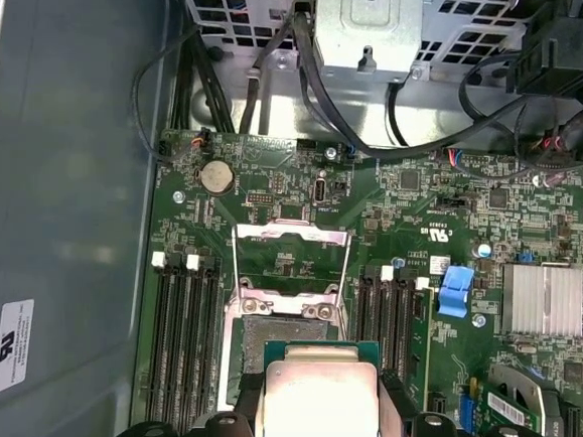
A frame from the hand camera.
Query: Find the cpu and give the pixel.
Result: (315, 405)
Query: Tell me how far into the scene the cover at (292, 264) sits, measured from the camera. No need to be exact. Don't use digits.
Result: two hundred fifty-one millimetres
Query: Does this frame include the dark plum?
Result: no
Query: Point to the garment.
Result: no garment in this image
